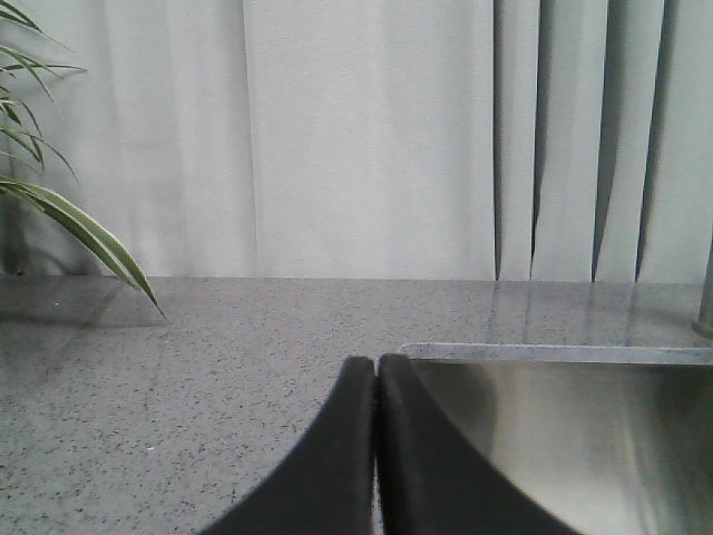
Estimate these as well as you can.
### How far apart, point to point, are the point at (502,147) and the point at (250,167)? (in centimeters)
29.0 centimeters

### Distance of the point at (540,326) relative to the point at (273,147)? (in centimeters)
34.5 centimeters

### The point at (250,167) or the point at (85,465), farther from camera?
the point at (250,167)

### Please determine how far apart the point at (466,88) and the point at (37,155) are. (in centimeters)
49.1 centimeters

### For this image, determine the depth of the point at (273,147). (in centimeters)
63.2 centimeters

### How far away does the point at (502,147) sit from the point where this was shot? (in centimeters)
62.3 centimeters

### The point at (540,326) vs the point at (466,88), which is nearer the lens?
the point at (540,326)

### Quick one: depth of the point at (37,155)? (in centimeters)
63.4 centimeters

